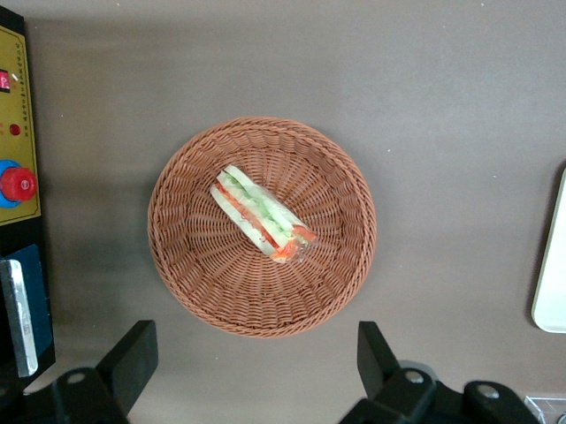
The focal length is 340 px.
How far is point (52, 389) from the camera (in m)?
0.100
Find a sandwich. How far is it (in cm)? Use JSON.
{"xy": [261, 215], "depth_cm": 38.1}
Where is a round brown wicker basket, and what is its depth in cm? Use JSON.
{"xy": [177, 256], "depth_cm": 46.9}
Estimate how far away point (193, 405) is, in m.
0.563
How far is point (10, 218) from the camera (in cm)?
40.9
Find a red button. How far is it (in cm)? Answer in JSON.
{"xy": [13, 177], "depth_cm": 39.7}
